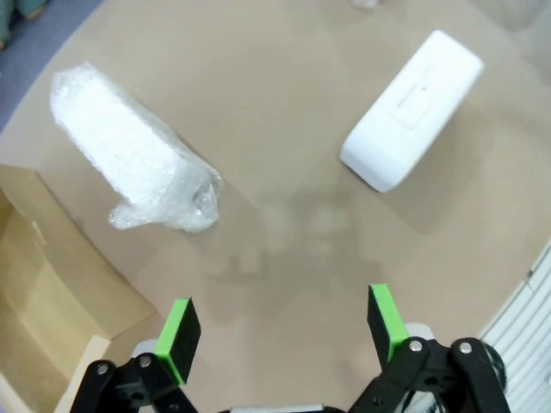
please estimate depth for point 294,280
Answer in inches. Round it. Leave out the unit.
11
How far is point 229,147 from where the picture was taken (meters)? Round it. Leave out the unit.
0.28
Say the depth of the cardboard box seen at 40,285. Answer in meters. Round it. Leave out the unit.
0.30
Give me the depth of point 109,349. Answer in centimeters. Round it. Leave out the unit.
20
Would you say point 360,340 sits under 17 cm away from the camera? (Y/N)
N
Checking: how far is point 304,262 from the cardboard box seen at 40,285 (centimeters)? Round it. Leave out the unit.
32
